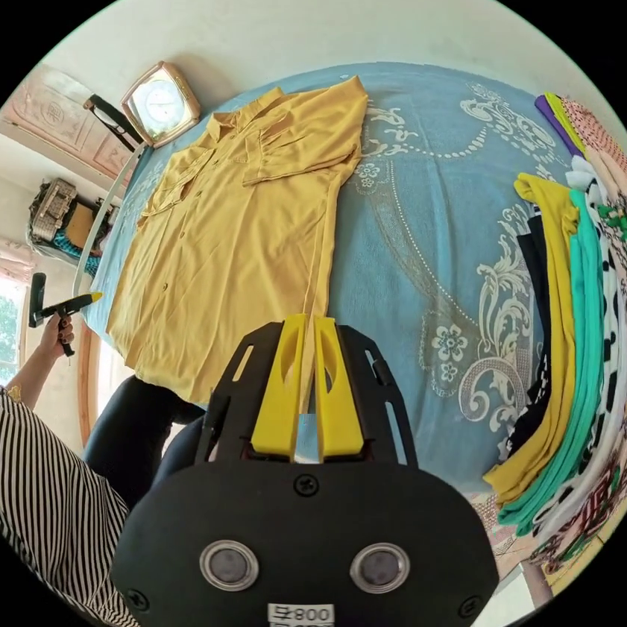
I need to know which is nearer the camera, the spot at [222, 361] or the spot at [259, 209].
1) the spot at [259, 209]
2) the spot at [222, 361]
2
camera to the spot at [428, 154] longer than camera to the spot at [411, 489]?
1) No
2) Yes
2
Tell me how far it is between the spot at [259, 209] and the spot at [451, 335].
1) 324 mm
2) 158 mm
1
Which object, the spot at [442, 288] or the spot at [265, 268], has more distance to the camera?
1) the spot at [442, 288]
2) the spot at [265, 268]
2
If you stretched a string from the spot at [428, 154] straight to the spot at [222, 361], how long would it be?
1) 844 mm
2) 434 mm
2
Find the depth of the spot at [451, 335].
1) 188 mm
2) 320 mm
1
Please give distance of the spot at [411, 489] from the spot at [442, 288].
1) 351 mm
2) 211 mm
2
